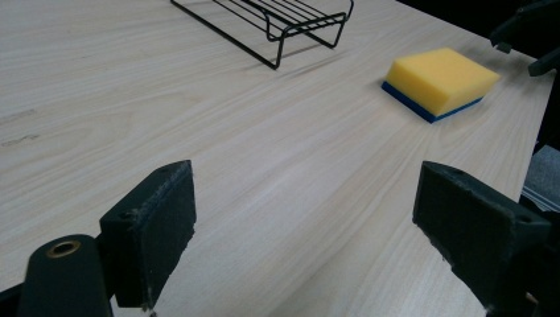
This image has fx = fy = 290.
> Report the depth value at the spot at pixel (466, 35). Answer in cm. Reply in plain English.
Relative to the camera, the spot at pixel (466, 35) sits at a depth of 49.9 centimetres.
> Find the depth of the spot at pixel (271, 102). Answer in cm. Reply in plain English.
Along the camera's viewing axis, the spot at pixel (271, 102) is 26.1 centimetres out.
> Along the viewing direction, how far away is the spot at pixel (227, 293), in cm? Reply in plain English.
Along the camera's viewing axis, the spot at pixel (227, 293) is 14.4 centimetres out.
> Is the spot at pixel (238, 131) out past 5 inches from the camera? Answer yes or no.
yes
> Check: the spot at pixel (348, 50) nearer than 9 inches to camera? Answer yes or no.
no
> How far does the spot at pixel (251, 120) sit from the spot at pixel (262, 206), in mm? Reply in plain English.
The actual distance between the spot at pixel (262, 206) and the spot at pixel (251, 120) is close to 84 millimetres.
